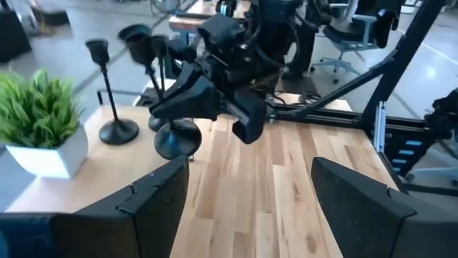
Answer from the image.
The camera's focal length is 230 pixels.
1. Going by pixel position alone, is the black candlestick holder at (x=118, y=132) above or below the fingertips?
above
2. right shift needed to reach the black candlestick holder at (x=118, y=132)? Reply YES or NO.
NO
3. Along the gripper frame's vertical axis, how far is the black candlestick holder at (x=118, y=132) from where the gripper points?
down by 8.8 cm
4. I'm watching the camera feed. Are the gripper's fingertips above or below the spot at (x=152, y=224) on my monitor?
above
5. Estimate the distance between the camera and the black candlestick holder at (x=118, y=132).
about 41.6 cm
